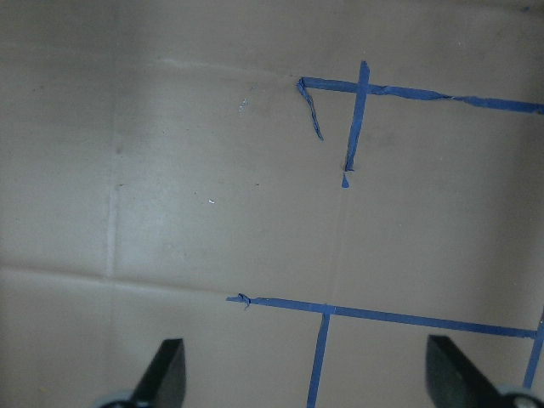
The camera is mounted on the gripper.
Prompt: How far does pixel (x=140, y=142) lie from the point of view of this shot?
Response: approximately 416mm

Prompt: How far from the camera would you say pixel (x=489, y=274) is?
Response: approximately 429mm

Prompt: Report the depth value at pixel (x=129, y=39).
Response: approximately 397mm

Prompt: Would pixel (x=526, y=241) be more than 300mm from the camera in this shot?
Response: yes

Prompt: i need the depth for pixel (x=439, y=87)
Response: approximately 395mm

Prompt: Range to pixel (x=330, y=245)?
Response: approximately 429mm

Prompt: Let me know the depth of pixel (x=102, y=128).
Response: approximately 415mm

